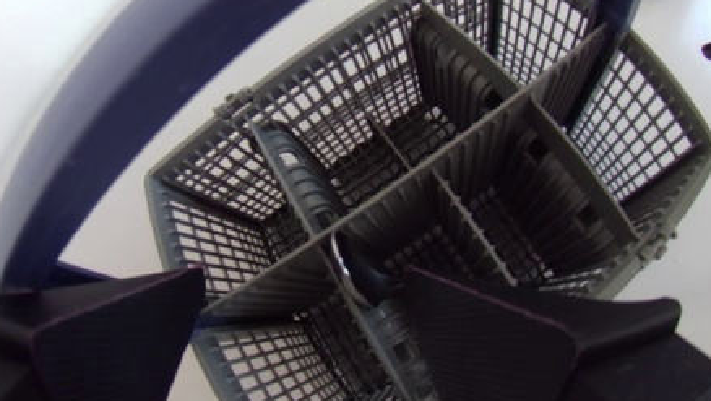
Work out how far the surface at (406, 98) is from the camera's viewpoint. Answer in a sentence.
The surface at (406, 98) has a depth from the camera of 226 mm.

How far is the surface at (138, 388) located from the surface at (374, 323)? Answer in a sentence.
distance from the surface at (138, 388) to the surface at (374, 323) is roughly 86 mm

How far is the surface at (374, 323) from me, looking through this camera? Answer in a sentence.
The distance from the camera to the surface at (374, 323) is 132 mm.

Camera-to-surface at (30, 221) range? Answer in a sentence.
In this image, the depth of the surface at (30, 221) is roughly 44 mm.

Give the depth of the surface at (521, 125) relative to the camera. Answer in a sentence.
The distance from the camera to the surface at (521, 125) is 142 mm.

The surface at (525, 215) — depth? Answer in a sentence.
The surface at (525, 215) lies at roughly 191 mm from the camera.

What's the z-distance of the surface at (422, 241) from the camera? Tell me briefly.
The depth at the surface at (422, 241) is 222 mm.

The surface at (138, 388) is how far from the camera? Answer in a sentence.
Seen from the camera, the surface at (138, 388) lies at a depth of 65 mm.

